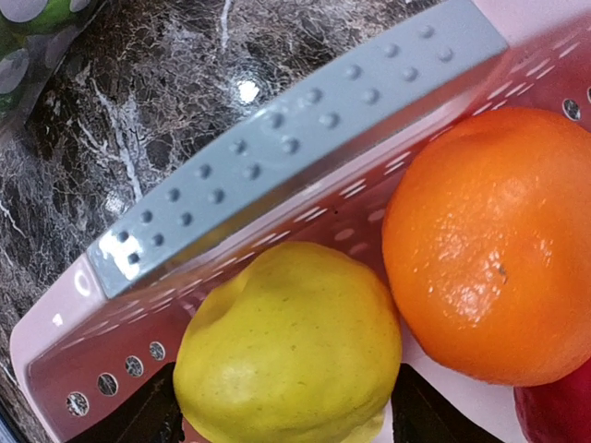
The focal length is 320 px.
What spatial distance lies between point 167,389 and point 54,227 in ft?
0.482

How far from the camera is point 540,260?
0.045m

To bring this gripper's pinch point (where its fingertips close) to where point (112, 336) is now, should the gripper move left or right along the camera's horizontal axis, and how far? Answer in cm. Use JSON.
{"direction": "left", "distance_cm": 6.4}

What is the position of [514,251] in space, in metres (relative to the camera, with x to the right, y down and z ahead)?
(0.042, 0.005, 0.048)

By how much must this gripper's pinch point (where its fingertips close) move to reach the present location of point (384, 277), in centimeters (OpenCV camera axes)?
(3.7, -3.0, 2.4)

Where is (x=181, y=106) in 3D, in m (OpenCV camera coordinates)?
(-0.050, -0.054, 0.137)

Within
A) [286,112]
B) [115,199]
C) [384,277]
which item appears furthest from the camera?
[115,199]

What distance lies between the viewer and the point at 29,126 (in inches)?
6.58

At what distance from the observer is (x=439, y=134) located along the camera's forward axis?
73 mm

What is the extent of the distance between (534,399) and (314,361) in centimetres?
8.0

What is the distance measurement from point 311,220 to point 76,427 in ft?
0.351

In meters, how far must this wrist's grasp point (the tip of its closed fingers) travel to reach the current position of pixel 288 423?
0.031

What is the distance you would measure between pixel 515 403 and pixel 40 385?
0.165 meters

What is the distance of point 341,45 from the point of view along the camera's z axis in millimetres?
118

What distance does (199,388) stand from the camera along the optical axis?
68 millimetres

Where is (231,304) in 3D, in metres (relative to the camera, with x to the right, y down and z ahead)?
(-0.015, 0.022, 0.083)

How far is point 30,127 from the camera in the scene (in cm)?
16.7

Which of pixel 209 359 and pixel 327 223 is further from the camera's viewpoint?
pixel 327 223

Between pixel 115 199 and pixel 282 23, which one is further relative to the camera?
pixel 115 199

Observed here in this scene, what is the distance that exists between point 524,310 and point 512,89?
58 millimetres

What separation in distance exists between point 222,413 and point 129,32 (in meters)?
0.186

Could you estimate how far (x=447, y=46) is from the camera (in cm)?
3.5

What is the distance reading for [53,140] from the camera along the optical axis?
16.0 cm

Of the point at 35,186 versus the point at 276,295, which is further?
the point at 35,186

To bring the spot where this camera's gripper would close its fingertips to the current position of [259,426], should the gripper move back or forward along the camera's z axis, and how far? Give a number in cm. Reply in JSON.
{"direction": "back", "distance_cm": 3.0}

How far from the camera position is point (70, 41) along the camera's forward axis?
154 mm

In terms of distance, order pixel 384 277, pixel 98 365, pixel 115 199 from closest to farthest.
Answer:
pixel 98 365, pixel 384 277, pixel 115 199
